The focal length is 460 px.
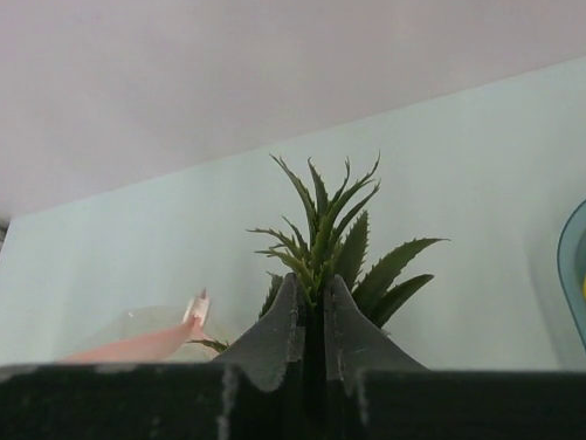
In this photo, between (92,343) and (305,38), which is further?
(92,343)

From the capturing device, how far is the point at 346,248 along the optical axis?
140 millimetres

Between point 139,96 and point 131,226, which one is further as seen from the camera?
point 131,226

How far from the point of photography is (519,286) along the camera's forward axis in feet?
1.368

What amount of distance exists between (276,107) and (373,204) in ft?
0.567

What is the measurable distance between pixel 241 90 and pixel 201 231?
0.199 meters

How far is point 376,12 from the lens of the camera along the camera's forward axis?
0.452 meters

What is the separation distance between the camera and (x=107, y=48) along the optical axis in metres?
0.503

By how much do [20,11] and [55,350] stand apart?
0.443 m

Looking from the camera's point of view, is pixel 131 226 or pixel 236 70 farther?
pixel 131 226

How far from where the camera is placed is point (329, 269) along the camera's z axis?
0.445 ft

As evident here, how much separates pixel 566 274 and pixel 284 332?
33.1 cm

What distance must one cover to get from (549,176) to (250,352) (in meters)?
0.457

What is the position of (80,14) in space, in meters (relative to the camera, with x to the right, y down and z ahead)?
(-0.210, -0.203, 0.468)

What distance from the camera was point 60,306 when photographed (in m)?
0.701

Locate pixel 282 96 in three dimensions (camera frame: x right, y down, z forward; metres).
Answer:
(-0.012, -0.149, 0.558)

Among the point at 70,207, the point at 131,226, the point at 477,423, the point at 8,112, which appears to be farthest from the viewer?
the point at 70,207

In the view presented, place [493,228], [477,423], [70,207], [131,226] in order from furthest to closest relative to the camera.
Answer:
[70,207]
[131,226]
[493,228]
[477,423]

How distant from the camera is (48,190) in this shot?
75.6 cm

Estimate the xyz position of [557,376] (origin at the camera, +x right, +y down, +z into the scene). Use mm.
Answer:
(20, 12, 33)

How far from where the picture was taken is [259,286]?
0.554m

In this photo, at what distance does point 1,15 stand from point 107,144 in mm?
206

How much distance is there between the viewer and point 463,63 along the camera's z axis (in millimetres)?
504
